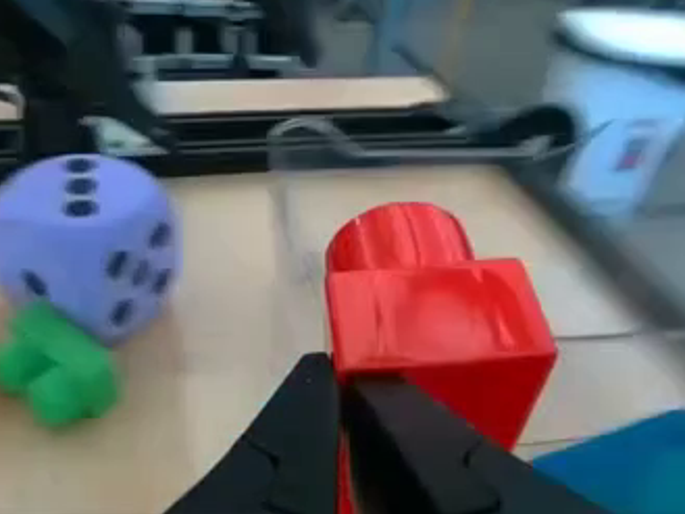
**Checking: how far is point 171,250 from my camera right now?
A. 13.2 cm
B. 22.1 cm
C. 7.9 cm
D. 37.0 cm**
D

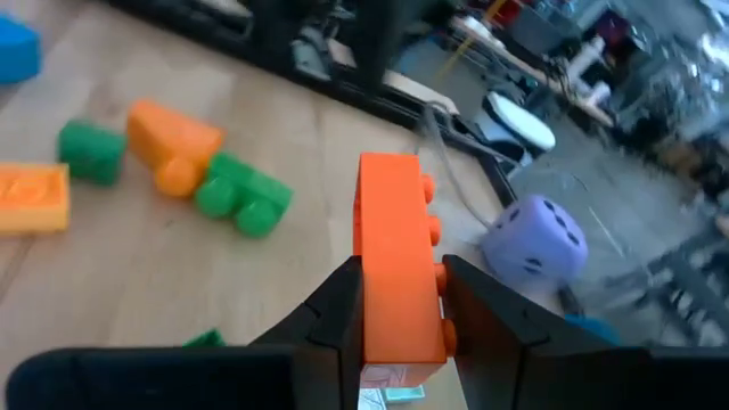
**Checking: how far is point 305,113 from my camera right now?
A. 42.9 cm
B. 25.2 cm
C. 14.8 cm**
A

